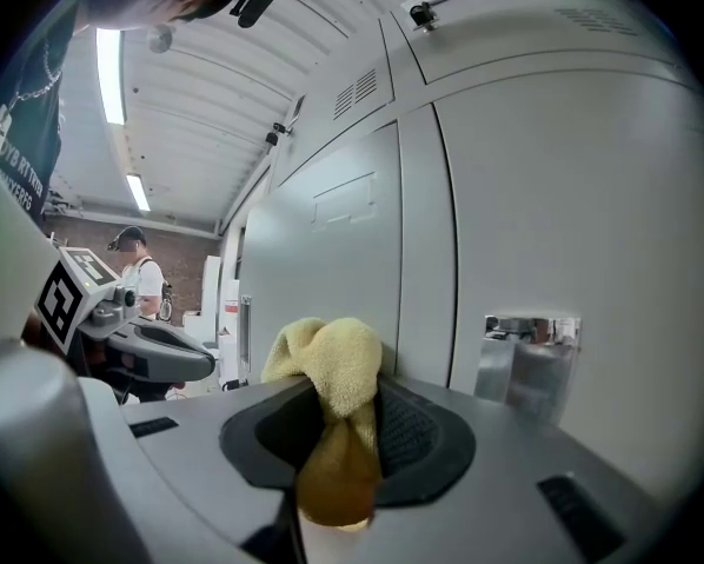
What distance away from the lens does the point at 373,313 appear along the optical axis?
108 millimetres

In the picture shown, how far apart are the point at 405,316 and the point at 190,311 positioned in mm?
5056

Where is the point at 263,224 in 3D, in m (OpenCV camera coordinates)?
(-0.129, -0.085, 0.237)

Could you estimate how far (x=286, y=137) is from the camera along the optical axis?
29.2 cm

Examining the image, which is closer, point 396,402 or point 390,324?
point 396,402

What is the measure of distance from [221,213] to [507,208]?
181.10 inches

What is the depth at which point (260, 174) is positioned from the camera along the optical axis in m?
1.92

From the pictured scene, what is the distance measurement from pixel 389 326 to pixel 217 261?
13.140ft

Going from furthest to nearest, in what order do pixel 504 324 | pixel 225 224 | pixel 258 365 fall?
pixel 225 224 → pixel 258 365 → pixel 504 324

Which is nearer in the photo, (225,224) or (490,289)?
(490,289)

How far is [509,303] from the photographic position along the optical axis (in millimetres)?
61

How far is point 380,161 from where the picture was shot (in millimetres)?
117

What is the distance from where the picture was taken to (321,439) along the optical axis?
86mm

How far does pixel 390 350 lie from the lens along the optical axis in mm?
98

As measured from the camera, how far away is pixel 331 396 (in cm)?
8.4

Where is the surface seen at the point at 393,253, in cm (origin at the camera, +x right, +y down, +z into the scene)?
(2.5, -1.7, 10.3)

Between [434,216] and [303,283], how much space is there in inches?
4.73
